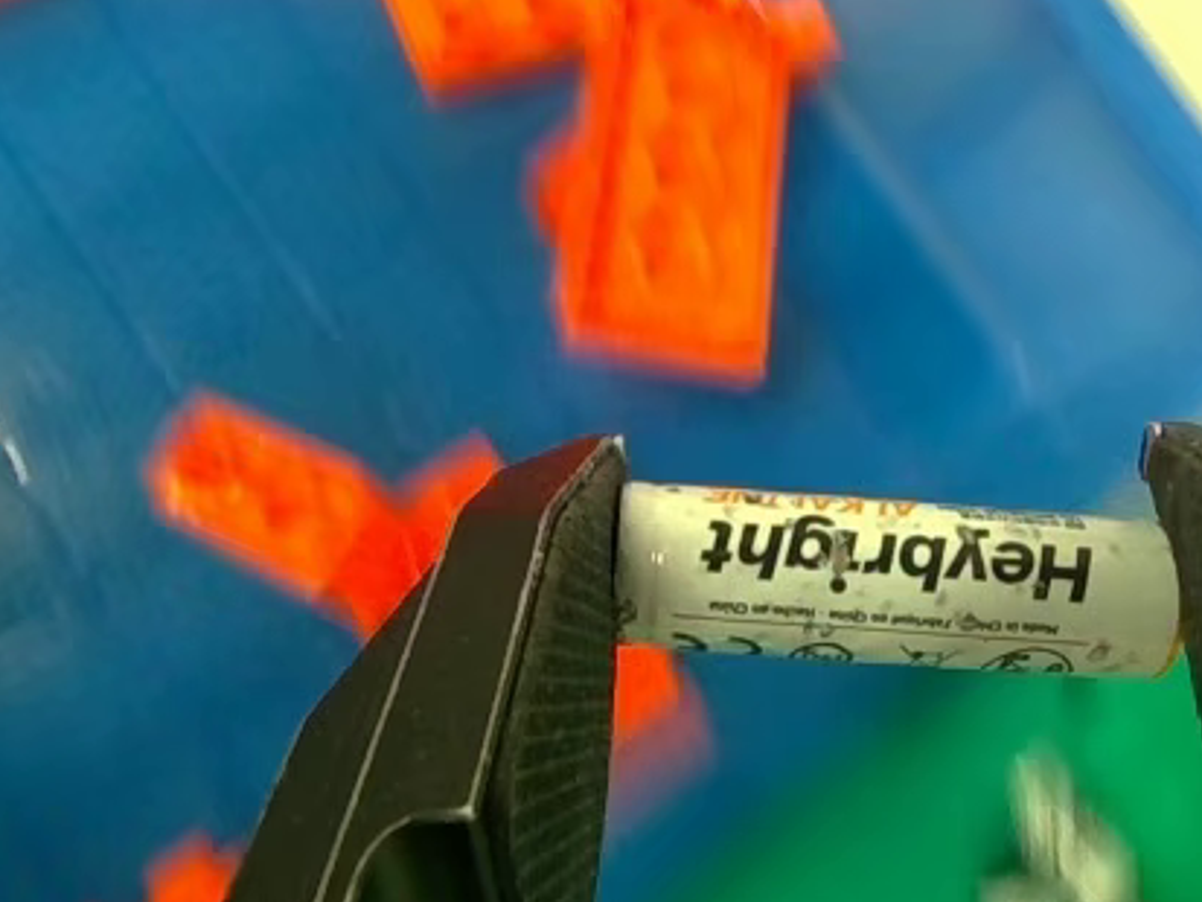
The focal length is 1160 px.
the battery estimated length (inches): 1.8
the battery_width (inches): 0.5
the battery observed depth (inches): 3.7
